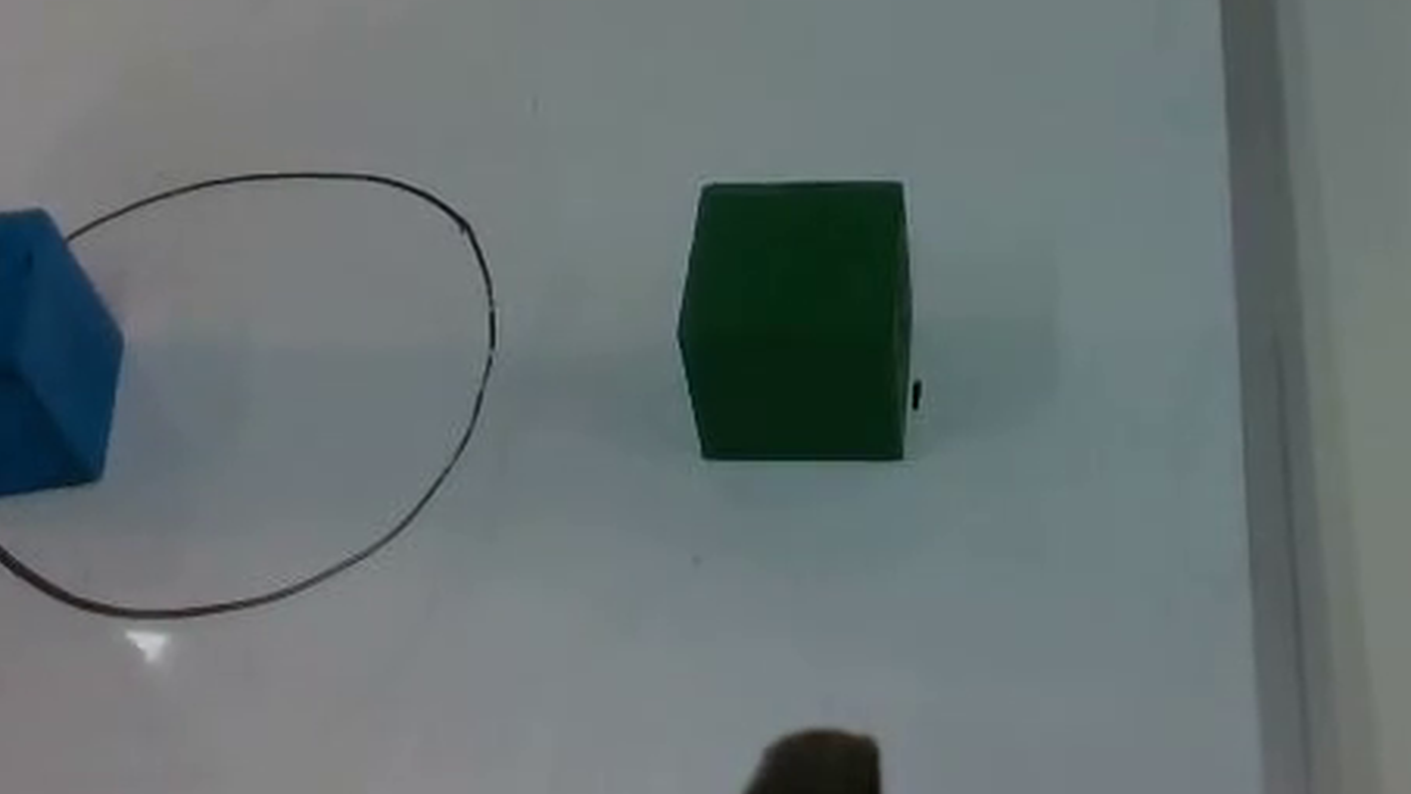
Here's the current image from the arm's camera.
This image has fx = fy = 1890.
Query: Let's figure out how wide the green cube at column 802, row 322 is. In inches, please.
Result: 2.0 in
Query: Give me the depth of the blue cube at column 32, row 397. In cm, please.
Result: 43.3 cm
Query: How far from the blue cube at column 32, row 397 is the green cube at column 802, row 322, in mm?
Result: 175 mm
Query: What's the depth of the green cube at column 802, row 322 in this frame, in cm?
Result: 42.1 cm
